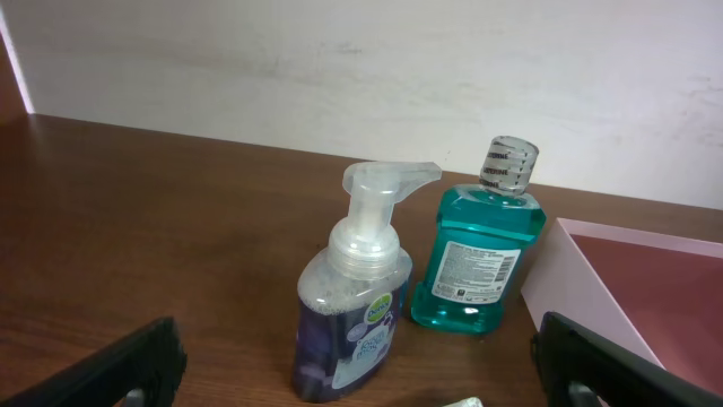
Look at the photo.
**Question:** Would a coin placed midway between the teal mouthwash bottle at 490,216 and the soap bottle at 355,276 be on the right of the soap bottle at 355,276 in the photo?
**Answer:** yes

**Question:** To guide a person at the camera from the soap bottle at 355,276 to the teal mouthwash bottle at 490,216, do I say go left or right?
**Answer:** right

